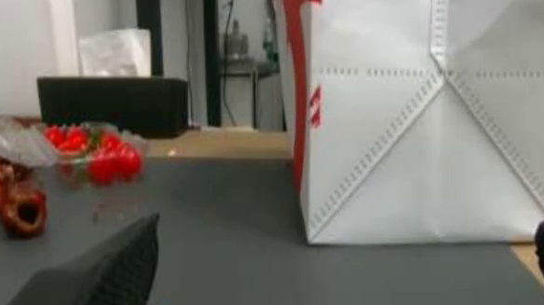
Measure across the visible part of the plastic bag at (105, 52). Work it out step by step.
Real span ≈ 12.5 cm
Edges: (79, 52), (150, 52)
Apparent span = 150 - 79 = 71 px
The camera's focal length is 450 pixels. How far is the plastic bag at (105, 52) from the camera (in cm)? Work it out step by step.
Depth = focal length · real span / apparent span = 450 · 12.5 / 71 = 79.2 cm
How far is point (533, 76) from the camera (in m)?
0.319
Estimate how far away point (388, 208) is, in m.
0.334
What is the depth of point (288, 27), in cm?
38.4
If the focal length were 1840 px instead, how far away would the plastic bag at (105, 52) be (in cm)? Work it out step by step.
Depth = focal length · real span / apparent span = 1840 · 12.5 / 71 = 323.9 cm
